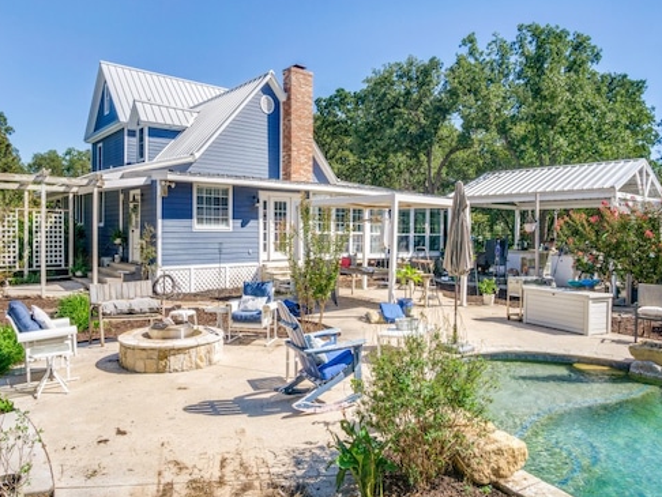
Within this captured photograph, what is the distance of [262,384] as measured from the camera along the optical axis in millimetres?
5984

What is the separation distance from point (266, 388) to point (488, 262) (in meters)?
13.8

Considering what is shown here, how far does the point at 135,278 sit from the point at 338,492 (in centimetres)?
1134

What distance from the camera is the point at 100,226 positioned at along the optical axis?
17409mm

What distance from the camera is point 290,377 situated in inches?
247

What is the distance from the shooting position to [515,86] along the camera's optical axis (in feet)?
79.6

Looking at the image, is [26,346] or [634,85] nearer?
[26,346]

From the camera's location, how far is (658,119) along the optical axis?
117 feet

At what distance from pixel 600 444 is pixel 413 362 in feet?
8.84

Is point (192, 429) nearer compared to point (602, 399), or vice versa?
point (192, 429)

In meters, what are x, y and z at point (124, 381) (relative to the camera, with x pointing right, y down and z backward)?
(-2.53, 1.63, -6.00)

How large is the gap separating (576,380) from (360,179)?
24909 mm

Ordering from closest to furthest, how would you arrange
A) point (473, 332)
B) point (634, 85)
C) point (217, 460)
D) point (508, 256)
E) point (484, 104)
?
point (217, 460) → point (473, 332) → point (508, 256) → point (484, 104) → point (634, 85)

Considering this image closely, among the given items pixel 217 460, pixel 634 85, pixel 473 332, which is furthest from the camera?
pixel 634 85

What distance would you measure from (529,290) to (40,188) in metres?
12.0

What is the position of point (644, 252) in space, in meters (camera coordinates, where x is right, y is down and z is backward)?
(6.85, 0.08, -10.90)

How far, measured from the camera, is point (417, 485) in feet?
11.9

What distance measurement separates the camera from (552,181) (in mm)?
15603

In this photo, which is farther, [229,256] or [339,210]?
[339,210]

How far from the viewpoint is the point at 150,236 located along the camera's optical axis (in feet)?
42.4

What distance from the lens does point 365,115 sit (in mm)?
24924

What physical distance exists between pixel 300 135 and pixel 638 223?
33.1 ft

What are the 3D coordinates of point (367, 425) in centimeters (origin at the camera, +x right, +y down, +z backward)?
(27, 132, -373)
